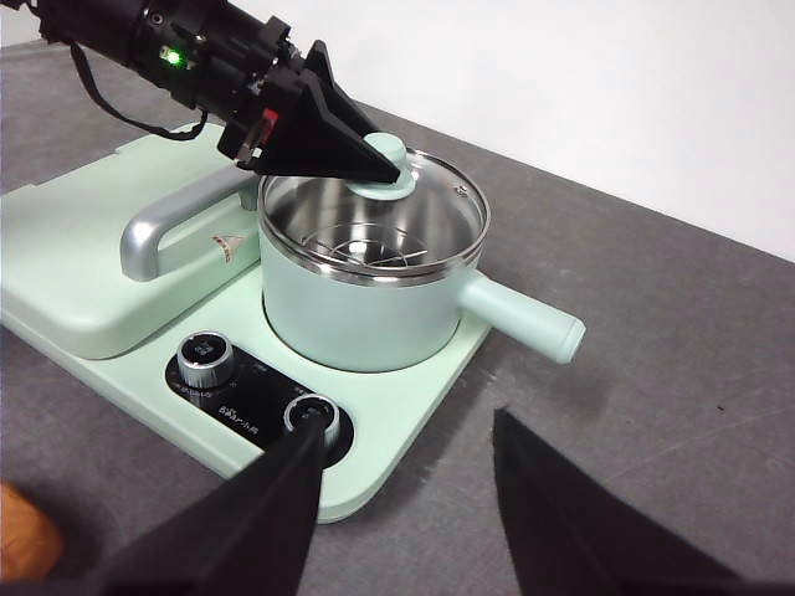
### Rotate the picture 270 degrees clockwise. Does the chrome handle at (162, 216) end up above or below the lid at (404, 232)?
below

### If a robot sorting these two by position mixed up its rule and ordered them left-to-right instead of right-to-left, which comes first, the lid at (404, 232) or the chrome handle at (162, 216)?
the chrome handle

